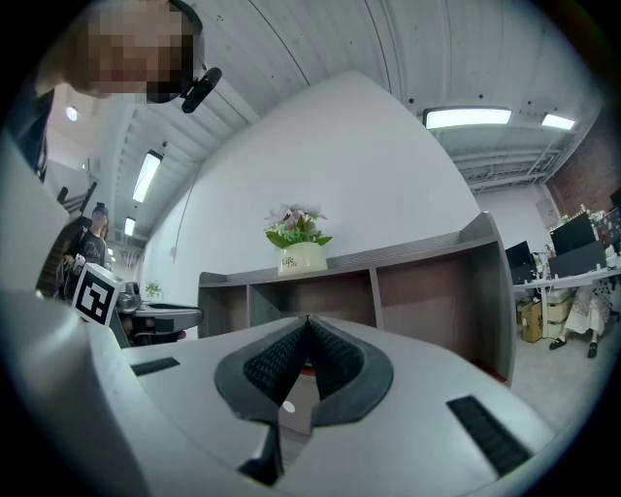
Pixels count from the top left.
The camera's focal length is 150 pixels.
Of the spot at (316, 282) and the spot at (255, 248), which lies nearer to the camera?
The spot at (316, 282), by the look of it.
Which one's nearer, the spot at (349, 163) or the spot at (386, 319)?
Going with the spot at (386, 319).
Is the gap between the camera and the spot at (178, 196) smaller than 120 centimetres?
Nope
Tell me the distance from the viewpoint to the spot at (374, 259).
I'd say 35.7 centimetres.
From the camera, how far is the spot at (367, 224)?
It's roughly 39.9 centimetres from the lens.
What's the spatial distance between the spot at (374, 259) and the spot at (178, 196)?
My estimate is 263.8 centimetres.
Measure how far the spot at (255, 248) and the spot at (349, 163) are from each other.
48.6 centimetres or so.
